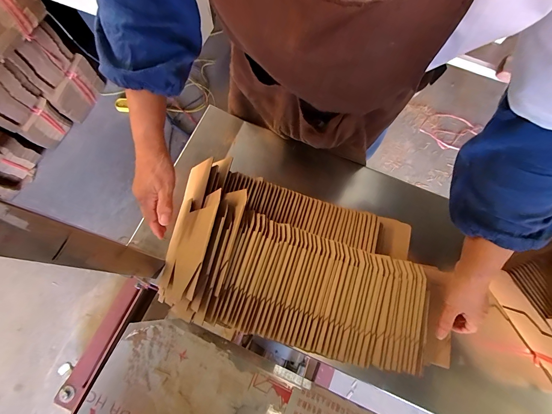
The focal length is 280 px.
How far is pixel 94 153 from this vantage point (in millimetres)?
1298

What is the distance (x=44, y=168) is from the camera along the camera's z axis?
1.188 m

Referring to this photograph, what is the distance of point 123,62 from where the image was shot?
1.178ft

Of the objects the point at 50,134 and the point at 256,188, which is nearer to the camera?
the point at 256,188

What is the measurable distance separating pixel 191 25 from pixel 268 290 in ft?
1.259

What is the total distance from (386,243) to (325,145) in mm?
228

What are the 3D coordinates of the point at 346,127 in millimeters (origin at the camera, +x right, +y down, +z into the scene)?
(116, -131, 456)

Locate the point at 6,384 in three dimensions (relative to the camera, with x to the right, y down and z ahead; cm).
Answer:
(-91.4, 60.1, 93.7)

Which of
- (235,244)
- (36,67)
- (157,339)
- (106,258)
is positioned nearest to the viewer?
(235,244)

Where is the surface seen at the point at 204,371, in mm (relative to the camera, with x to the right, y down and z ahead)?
(-129, 299, 503)

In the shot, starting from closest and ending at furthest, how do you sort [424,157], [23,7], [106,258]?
[106,258]
[23,7]
[424,157]

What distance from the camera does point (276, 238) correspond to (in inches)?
16.55

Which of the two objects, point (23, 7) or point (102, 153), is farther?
point (102, 153)

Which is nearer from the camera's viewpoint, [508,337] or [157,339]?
[157,339]

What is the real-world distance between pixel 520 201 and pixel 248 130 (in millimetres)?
502

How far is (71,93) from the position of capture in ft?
3.833

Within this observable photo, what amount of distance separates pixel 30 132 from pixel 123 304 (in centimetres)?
76.0

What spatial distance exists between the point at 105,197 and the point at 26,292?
455 millimetres

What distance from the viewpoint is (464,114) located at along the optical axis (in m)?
1.482

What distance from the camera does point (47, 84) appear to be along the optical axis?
1.063 metres

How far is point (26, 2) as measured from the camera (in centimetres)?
85.8

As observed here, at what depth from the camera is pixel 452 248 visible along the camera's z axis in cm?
65.3

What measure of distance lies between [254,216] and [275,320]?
153mm
